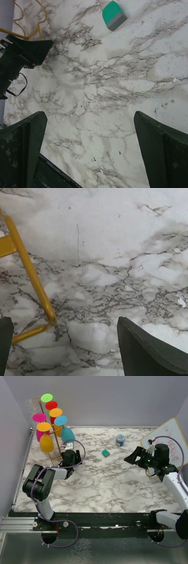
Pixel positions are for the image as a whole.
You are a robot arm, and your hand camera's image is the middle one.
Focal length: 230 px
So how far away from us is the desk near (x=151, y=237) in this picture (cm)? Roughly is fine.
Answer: The camera is 21 centimeters from the desk near (x=151, y=237).
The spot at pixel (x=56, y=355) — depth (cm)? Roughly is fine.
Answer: It's roughly 17 centimeters from the lens.
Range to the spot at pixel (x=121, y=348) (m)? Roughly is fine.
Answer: It's 0.14 meters away.
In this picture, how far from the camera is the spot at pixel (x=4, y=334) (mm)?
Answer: It's 127 millimeters away.
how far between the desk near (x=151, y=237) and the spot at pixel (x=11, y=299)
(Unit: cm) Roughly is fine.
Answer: They're about 13 centimeters apart.
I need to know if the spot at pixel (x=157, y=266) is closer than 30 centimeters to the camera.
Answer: Yes
